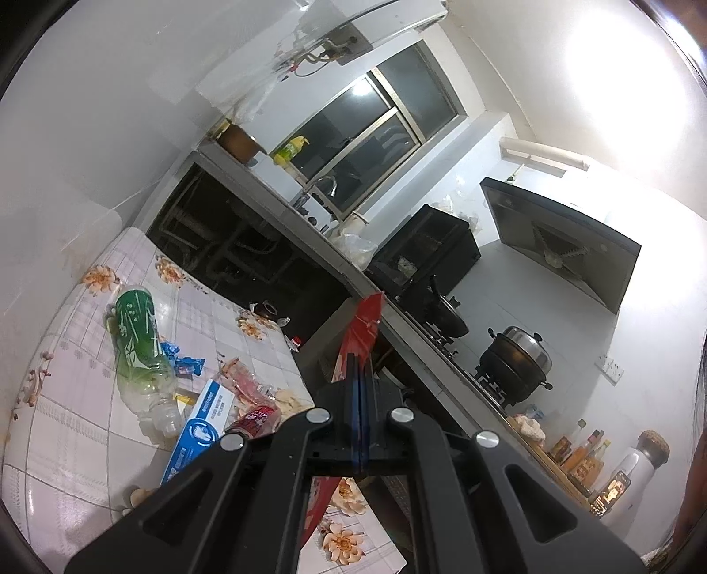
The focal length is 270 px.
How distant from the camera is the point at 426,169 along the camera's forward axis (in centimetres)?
181.3

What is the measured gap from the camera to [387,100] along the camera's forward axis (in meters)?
1.593

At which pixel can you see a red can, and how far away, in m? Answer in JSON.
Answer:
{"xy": [256, 419], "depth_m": 0.339}

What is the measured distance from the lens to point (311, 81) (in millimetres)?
1183

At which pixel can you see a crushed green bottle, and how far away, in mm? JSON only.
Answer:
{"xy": [137, 335], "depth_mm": 271}

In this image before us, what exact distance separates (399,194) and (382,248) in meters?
0.479

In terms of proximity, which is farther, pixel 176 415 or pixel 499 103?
pixel 499 103

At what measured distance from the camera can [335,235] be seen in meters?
1.671

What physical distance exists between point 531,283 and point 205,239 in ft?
6.019

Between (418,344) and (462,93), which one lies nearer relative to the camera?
(418,344)

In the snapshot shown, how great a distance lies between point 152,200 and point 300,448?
1142 mm

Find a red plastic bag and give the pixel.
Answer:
(364, 326)

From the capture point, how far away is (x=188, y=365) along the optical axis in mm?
363

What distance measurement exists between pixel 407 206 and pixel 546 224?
0.955m

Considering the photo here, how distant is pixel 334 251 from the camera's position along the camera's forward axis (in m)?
1.276

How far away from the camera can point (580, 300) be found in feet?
3.476

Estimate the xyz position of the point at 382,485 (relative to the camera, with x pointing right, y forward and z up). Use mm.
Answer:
(114, 864, -722)

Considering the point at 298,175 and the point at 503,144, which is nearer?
the point at 298,175

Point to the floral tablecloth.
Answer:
[66,419]

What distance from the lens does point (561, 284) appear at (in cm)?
116.4

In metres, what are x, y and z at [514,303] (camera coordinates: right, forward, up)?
(0.874, 1.298, -0.035)
